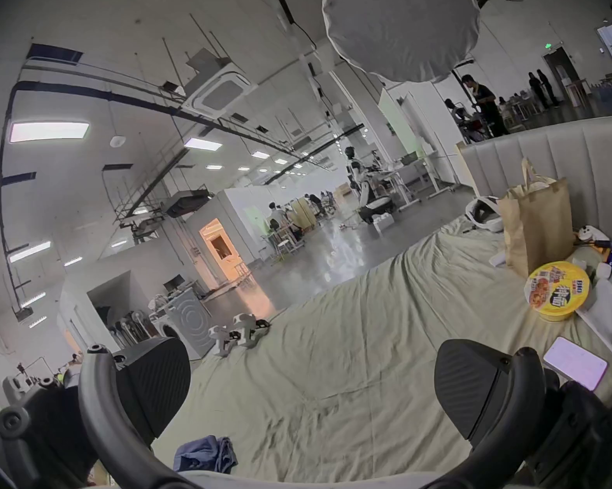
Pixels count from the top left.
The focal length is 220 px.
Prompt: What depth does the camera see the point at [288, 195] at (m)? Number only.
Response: 7.79

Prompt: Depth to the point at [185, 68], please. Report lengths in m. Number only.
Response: 3.55

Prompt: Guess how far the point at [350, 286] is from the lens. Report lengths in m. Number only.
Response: 1.17

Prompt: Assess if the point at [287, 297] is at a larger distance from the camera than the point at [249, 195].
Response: no

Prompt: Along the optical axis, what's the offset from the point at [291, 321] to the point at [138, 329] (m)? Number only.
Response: 4.30

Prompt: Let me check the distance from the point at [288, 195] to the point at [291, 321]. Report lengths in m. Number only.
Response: 6.99

